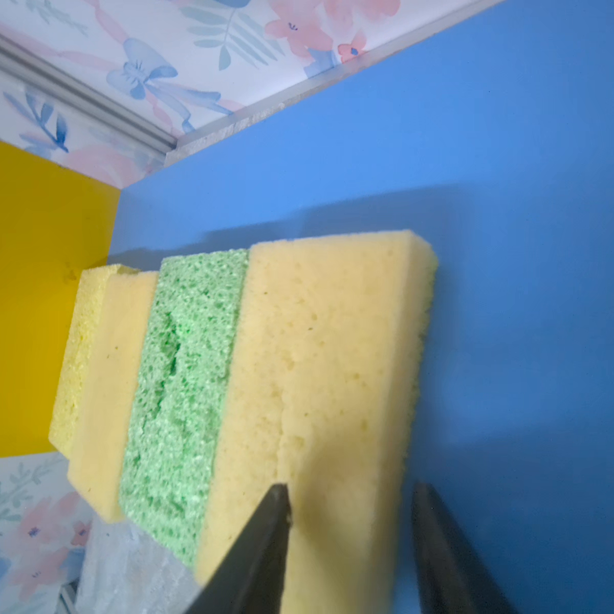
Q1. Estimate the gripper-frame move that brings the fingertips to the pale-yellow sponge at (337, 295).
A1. left 0.1 in, up 1.8 in and forward 1.2 in

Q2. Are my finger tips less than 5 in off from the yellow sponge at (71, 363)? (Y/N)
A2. N

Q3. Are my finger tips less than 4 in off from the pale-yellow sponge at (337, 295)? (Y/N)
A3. Y

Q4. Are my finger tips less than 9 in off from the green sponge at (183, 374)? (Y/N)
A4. Y

